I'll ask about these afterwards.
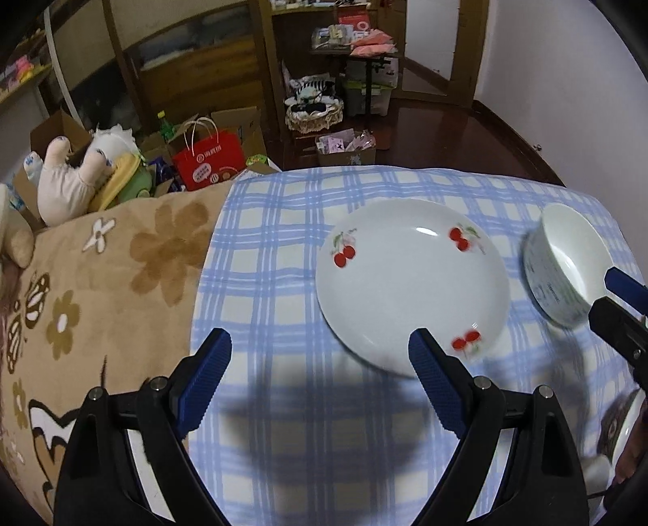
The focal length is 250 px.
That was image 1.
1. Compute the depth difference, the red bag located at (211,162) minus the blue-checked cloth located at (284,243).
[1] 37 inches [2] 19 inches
2
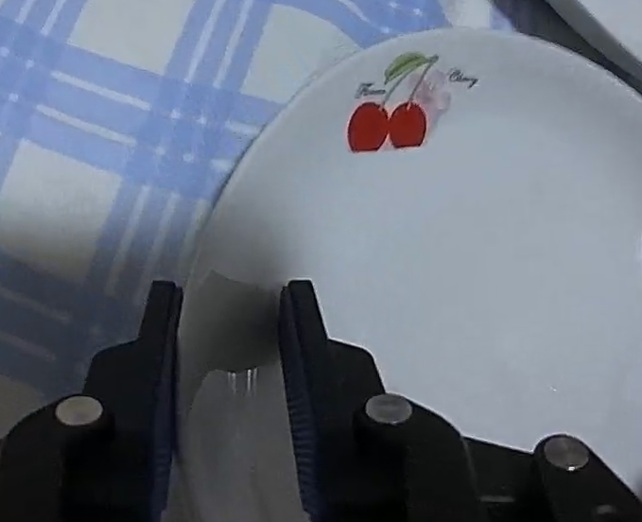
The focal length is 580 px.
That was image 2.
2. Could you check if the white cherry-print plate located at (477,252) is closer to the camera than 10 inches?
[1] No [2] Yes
2
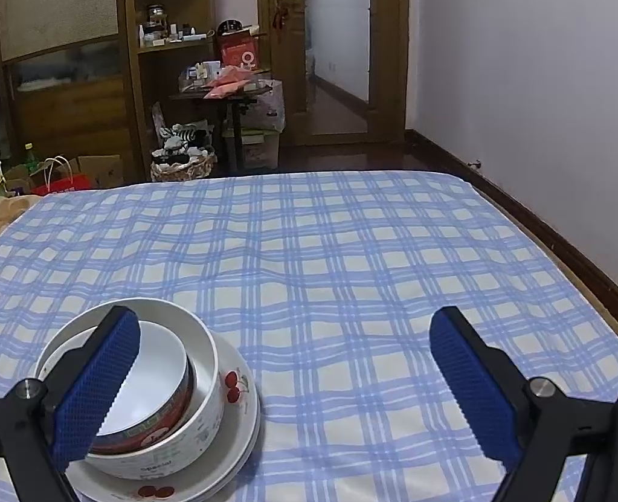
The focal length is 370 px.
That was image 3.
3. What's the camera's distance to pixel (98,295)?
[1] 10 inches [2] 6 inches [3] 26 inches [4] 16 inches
4
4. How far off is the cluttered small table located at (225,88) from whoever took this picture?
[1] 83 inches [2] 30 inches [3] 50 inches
3
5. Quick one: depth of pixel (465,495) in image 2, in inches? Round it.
3 inches
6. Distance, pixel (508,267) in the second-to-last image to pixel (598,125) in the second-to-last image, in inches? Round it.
2 inches
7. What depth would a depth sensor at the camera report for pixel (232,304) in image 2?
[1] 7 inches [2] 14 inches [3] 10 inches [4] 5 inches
4
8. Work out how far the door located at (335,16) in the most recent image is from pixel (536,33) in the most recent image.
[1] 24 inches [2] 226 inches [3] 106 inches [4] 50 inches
4
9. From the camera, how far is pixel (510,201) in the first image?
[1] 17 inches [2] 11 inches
2
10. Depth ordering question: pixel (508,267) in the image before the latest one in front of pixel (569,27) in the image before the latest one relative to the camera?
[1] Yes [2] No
1
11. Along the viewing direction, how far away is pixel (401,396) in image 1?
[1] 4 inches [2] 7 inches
2
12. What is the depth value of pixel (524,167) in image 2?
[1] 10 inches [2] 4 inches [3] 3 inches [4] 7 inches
4
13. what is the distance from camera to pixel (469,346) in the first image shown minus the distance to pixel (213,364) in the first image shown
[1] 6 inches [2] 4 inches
2
